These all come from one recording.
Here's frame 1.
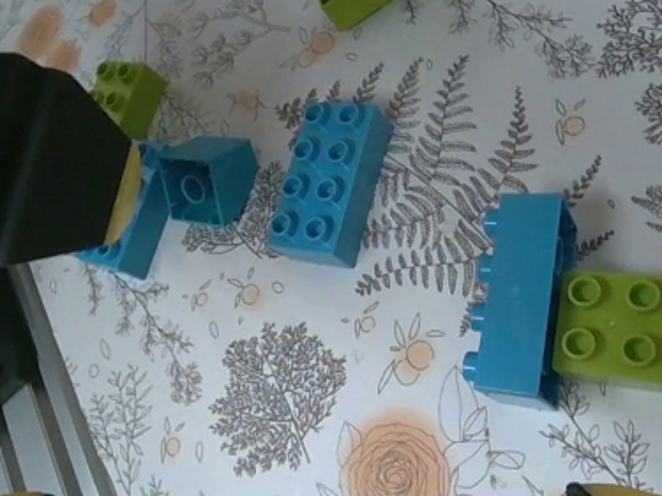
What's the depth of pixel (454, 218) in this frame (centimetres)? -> 26.2 centimetres
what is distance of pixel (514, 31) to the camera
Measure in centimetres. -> 27.7 centimetres
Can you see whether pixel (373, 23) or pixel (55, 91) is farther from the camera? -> pixel (373, 23)
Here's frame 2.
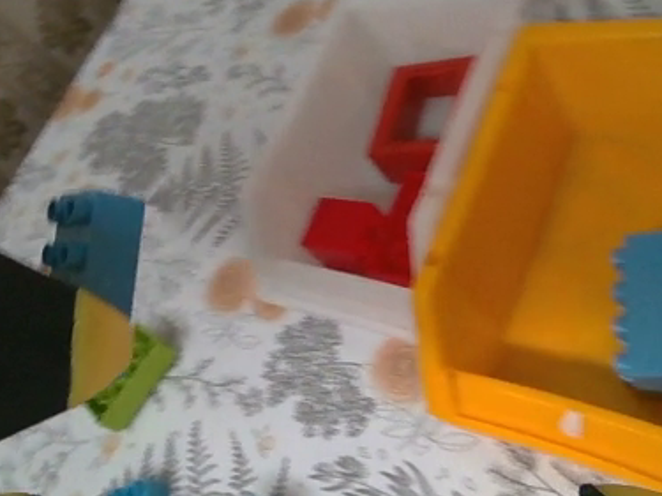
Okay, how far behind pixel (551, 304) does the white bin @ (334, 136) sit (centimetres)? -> 7.4 centimetres
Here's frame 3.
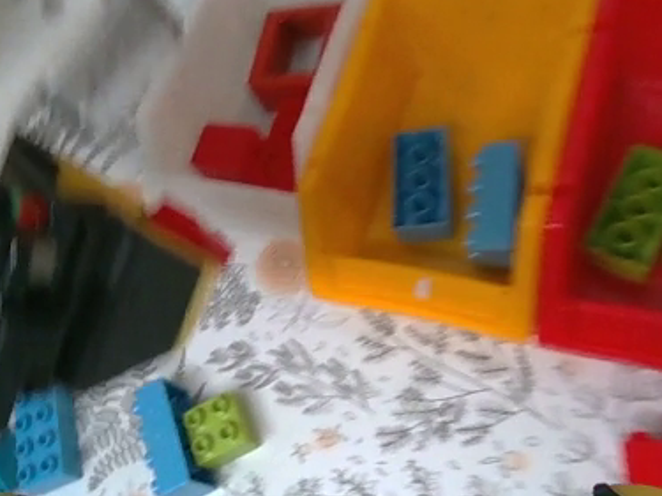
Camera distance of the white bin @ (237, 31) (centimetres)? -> 46.7 centimetres
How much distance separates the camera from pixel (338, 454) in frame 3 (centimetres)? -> 36.7 centimetres
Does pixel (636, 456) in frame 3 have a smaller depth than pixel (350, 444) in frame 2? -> yes
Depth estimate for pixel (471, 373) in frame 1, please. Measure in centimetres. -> 21.3 centimetres
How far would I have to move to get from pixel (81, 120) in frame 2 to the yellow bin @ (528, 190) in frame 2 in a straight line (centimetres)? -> 48.7 centimetres
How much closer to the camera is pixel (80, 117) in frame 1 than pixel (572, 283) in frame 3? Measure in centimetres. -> 11.7 centimetres
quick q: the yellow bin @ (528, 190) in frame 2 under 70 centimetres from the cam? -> yes
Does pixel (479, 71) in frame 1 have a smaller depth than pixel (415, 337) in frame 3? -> yes
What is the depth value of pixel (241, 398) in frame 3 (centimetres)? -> 39.9 centimetres
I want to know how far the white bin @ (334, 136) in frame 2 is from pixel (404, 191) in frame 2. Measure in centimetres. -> 5.9 centimetres
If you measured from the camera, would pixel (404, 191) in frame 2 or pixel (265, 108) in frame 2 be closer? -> pixel (404, 191) in frame 2
